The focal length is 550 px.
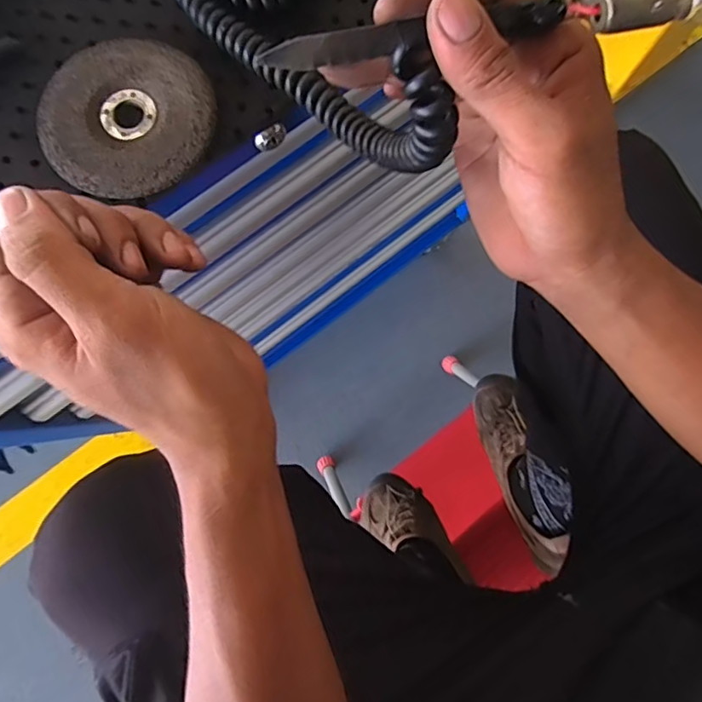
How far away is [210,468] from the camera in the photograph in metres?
0.241

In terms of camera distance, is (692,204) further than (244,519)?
Yes

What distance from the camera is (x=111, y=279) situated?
205 millimetres

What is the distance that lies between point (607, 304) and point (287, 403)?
3.345 ft

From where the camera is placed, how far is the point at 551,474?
1.950ft

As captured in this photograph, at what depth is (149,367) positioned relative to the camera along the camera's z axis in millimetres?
210

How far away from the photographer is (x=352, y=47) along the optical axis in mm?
195

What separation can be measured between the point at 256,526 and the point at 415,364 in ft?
3.344

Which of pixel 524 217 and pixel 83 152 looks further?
pixel 83 152

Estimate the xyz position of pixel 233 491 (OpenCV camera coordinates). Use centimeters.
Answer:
(-4.9, 5.9, 24.7)

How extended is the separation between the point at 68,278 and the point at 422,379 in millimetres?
1095

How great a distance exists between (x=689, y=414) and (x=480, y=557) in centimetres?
56.2

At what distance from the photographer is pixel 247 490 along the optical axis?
0.248 metres

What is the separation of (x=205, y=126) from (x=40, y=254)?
15.1cm

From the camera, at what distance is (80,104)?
1.028 feet

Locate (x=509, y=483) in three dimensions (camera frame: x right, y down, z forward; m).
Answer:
(0.202, 0.162, 0.691)

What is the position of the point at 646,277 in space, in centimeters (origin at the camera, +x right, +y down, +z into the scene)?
(13.7, -3.5, 23.9)

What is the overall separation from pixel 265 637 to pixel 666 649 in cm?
25.2

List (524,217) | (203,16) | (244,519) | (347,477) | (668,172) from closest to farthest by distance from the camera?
(524,217) < (244,519) < (203,16) < (668,172) < (347,477)

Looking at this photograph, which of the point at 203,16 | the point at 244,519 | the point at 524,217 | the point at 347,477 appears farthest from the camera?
the point at 347,477

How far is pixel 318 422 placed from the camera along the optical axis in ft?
4.085

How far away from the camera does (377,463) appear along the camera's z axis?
4.116 ft

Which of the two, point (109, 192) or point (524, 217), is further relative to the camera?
point (109, 192)
